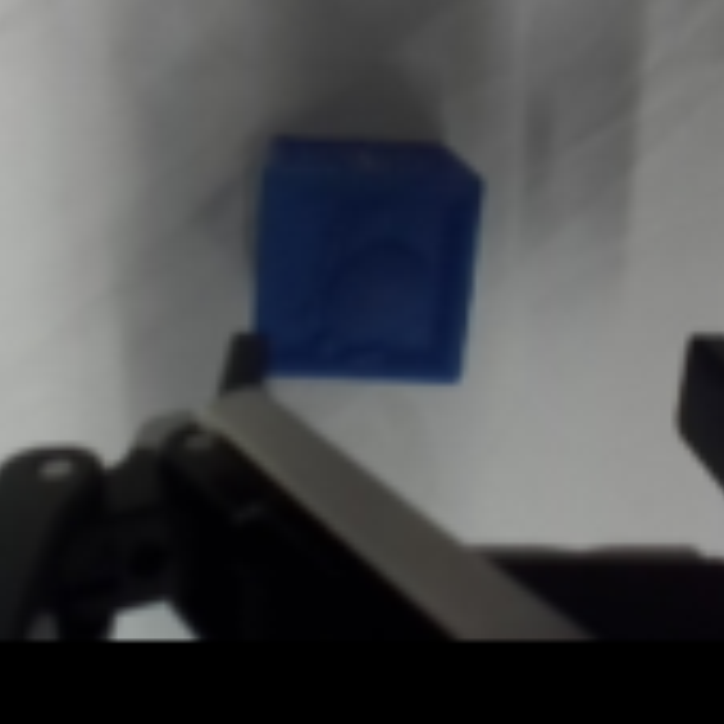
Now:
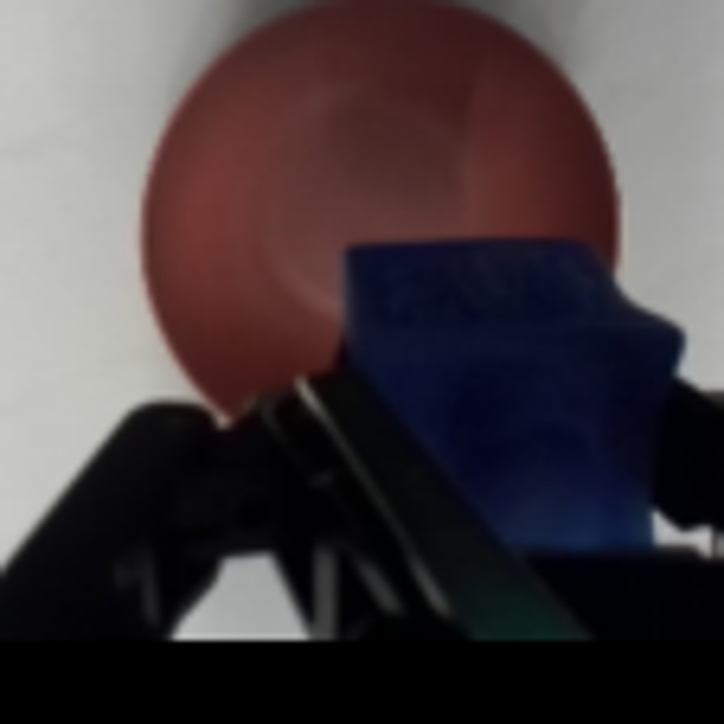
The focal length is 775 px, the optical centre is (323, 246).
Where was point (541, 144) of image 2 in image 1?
out of view
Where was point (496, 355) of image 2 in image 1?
moved
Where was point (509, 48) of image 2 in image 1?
out of view
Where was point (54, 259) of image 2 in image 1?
out of view
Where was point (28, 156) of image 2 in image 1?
out of view
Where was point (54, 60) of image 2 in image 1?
out of view
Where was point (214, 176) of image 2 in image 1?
out of view
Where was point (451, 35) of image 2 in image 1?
out of view
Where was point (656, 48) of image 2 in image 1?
out of view
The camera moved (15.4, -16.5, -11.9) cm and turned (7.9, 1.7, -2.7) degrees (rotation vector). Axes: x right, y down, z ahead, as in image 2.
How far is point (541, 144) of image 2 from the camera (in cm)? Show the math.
In image 1: out of view, so can't triangulate
Estimated depth ~ 31.7 cm
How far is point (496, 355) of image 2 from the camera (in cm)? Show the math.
In image 1: it moved, so can't triangulate
Estimated depth ~ 12.2 cm
